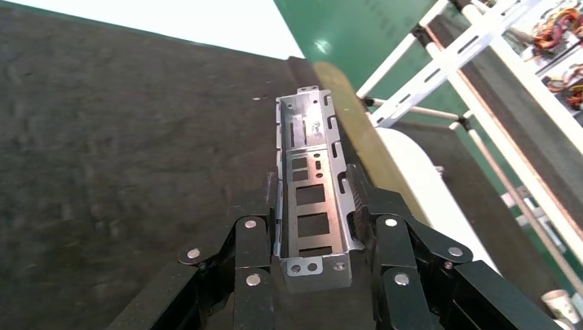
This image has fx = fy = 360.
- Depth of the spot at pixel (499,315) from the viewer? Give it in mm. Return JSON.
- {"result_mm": 84}
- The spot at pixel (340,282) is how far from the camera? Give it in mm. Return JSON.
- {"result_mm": 140}
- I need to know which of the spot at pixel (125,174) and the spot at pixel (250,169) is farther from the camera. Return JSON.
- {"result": "spot at pixel (250,169)"}
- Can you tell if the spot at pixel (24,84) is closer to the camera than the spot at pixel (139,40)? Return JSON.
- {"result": true}
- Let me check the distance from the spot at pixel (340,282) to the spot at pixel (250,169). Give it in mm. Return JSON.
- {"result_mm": 110}
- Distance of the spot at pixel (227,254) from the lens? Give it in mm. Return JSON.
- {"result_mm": 113}
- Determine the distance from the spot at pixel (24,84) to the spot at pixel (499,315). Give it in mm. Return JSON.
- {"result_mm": 220}
